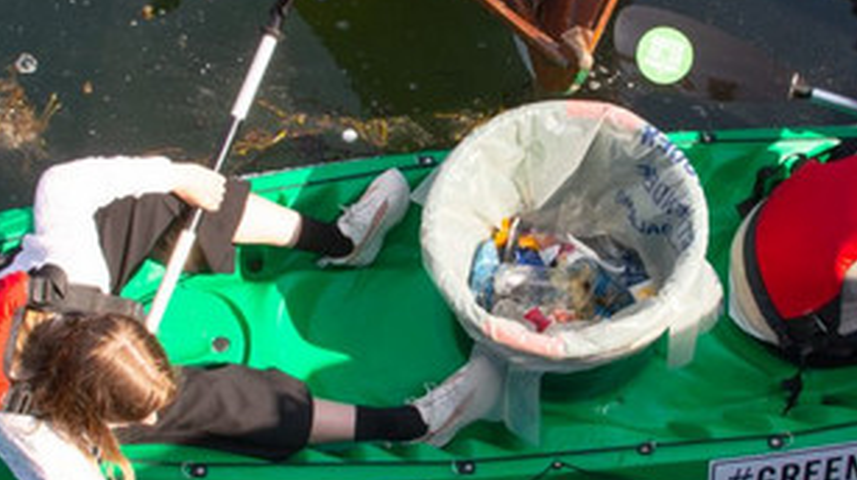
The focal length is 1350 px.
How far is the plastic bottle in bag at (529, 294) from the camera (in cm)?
409.0
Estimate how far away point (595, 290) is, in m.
4.141
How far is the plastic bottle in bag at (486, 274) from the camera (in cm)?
404.9
